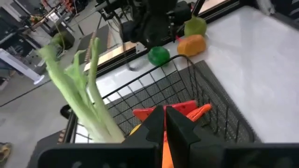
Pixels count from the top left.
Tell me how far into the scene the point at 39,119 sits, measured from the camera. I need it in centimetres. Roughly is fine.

238 centimetres

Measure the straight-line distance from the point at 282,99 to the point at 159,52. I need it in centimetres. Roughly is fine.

33 centimetres

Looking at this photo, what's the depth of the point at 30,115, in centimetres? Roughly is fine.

261 centimetres

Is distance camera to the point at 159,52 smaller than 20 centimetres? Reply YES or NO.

NO

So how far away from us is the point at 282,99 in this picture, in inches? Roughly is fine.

12 inches

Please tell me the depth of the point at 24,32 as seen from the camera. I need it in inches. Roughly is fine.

125 inches

